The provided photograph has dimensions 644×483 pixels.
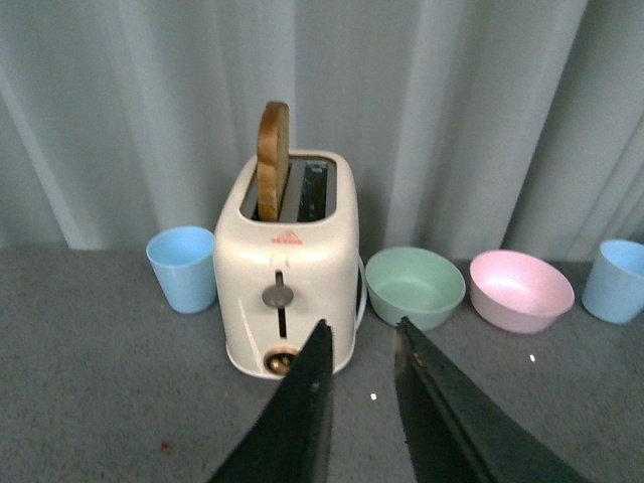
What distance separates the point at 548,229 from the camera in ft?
1.84

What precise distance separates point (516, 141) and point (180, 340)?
17.71 inches

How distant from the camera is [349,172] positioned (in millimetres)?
448

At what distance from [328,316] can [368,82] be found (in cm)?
29.0

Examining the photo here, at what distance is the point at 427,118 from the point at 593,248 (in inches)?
12.85

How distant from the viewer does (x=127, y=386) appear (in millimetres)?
400

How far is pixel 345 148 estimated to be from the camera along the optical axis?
0.53m

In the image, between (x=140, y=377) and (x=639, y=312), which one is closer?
(x=140, y=377)

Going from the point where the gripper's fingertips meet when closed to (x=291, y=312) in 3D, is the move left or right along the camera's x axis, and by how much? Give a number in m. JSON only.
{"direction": "left", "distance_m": 0.034}

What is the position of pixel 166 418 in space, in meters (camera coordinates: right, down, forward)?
(-0.144, 0.159, 0.372)

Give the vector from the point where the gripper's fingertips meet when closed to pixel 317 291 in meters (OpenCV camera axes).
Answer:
(-0.012, 0.015, 0.230)

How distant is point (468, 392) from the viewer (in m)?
0.07

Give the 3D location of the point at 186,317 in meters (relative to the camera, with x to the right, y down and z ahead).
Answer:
(-0.163, 0.085, 0.485)

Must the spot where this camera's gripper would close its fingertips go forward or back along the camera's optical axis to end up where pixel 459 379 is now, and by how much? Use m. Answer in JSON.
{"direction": "back", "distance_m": 0.030}

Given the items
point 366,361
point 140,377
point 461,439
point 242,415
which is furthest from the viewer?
point 140,377

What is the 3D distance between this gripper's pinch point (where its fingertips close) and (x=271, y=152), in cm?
26.7

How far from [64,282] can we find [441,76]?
0.54 m

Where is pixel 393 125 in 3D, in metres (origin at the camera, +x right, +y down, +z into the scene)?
(0.088, -0.147, 0.484)

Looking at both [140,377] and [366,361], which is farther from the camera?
[140,377]

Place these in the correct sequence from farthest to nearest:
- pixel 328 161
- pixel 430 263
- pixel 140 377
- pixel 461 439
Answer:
pixel 430 263 → pixel 328 161 → pixel 140 377 → pixel 461 439

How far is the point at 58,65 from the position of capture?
45.4 cm

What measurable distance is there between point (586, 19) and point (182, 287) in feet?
1.74

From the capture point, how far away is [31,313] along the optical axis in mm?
484

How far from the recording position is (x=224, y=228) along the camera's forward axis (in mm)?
336

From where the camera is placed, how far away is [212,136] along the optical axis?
514mm

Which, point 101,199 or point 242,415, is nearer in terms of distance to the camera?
point 242,415

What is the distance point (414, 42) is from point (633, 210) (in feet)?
1.25
